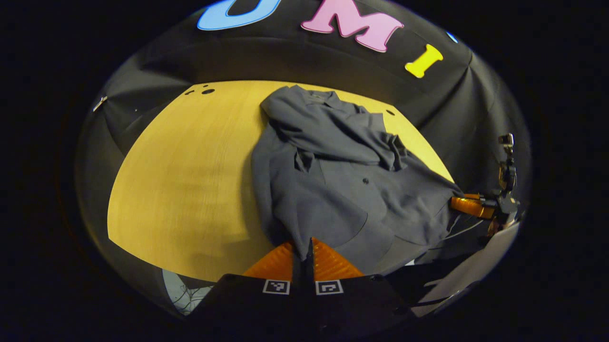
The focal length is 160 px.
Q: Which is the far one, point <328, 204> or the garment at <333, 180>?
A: the garment at <333, 180>
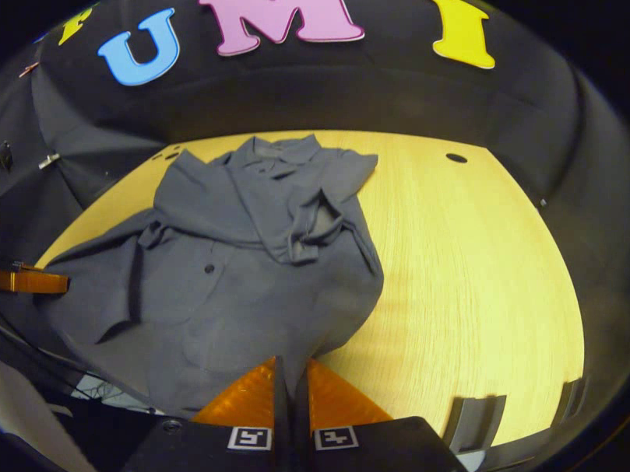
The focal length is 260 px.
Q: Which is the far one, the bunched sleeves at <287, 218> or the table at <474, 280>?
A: the bunched sleeves
